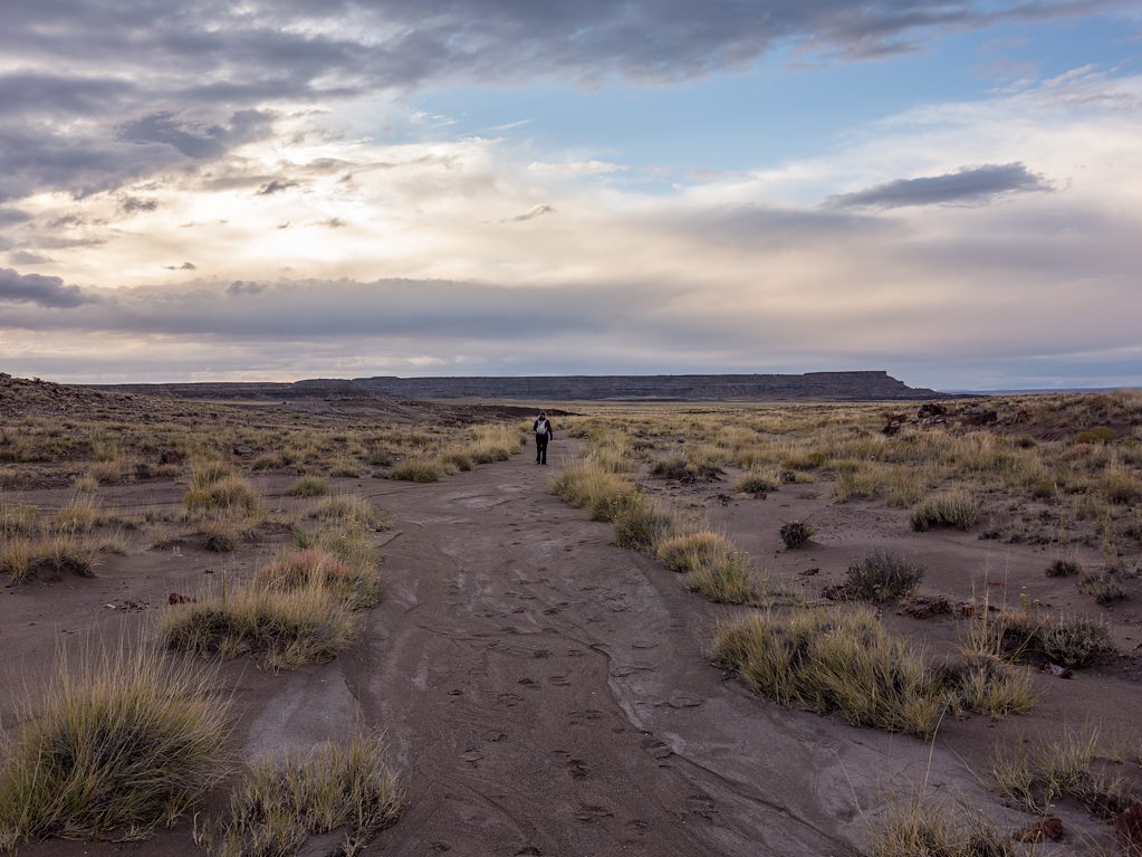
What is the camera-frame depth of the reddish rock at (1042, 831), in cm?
421.1
